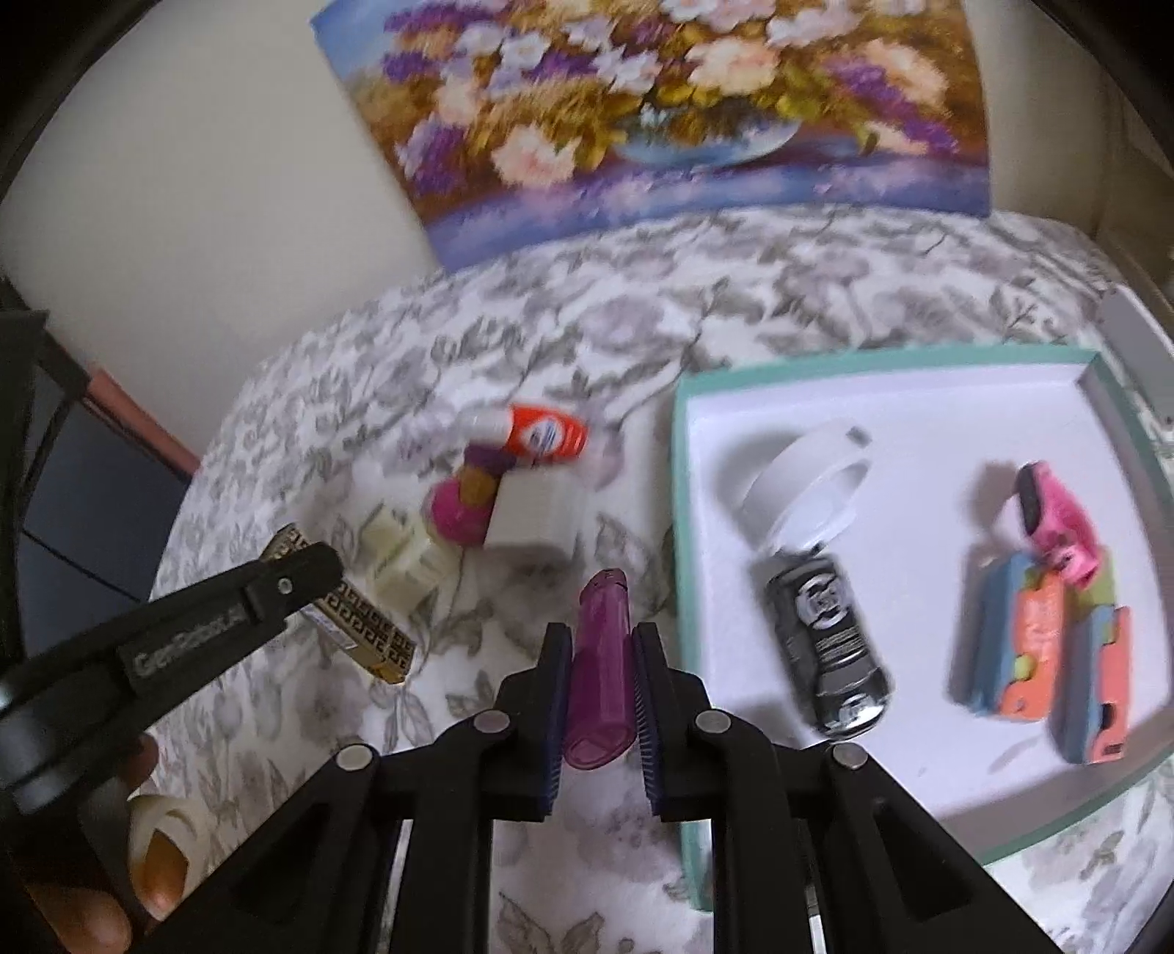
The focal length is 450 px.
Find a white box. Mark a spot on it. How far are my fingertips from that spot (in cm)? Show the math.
Where the fingertips would meet: pixel (599, 641), depth ≈ 12.9 cm
White box: pixel (536, 514), depth ≈ 21.3 cm
Forward = object depth - fingertip depth = 21.3 - 12.9 = 8.4 cm
Right of the fingertips ≈ -2.9 cm
Down from the fingertips ≈ -3.7 cm
Total distance = √(forward² + right² + down²) = √(8.4² + (-2.9)² + (-3.7)²) = 9.6 cm
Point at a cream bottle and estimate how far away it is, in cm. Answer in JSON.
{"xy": [400, 558], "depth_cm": 22.6}
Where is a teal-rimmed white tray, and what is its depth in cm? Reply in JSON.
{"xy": [881, 357], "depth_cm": 18.3}
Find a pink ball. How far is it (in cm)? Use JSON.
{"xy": [456, 514], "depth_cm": 22.4}
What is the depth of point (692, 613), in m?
0.170
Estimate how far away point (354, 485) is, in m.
0.311
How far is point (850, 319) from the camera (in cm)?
23.3
